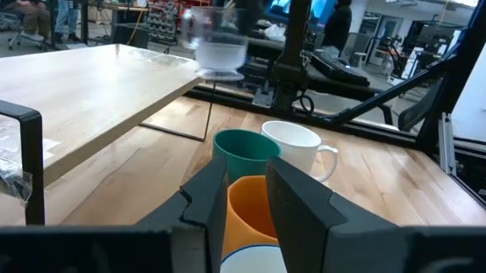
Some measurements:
Operator: Which direction, left or right, aligns the end effector with the white mug near <298, 141>?
Robot: I'm going with right.
Operator: The white mug near <298, 141>: how far in front of the fingers, along the direction the hand points? In m, please.
Robot: Still 0.290m.
Operator: You're trying to reach the handle near <323, 148>. Move left or right?
Robot: I'm going with right.
Operator: In the approach direction, what's the distance between the fingertips and the handle near <323, 148>? In m, please.
Robot: 0.287m along the approach axis.
Operator: How far is it, along the gripper's heading, from the fingertips to the dark green cup? In m, please.
Robot: 0.232m more.
